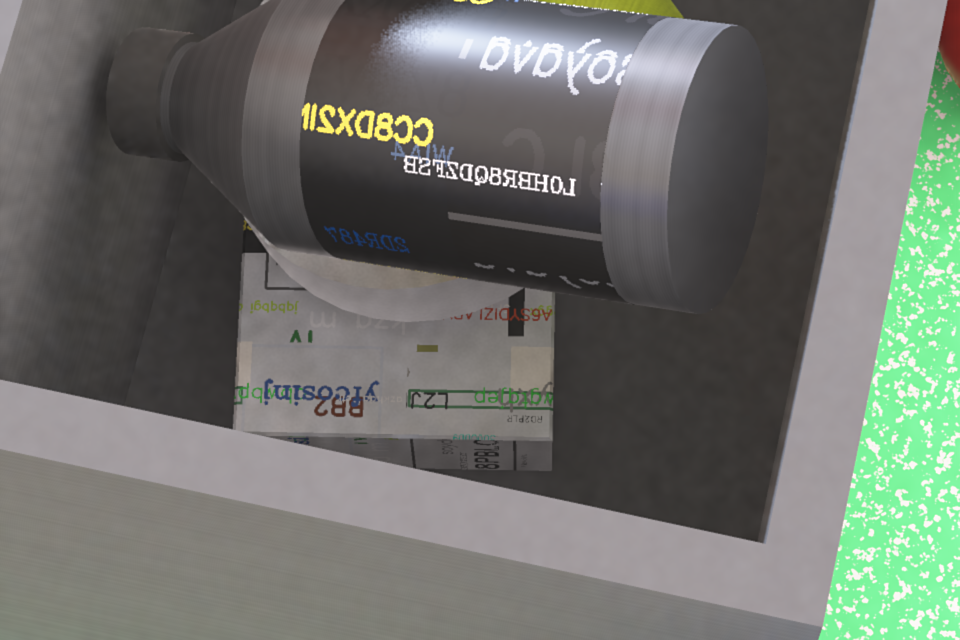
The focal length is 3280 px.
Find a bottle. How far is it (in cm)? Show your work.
Pixel: (470, 138)
Endpoints: (106, 93), (763, 175)
Apparent size = √((763 - 106)² + (175 - 93)²) = 662 px
Physical size ≈ 15.1 cm
Distance = focal length · physical size / apparent size = 3280 · 15.1 / 662 = 74.8 cm
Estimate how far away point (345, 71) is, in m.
0.712
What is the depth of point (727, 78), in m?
0.706
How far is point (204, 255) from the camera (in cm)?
89.0
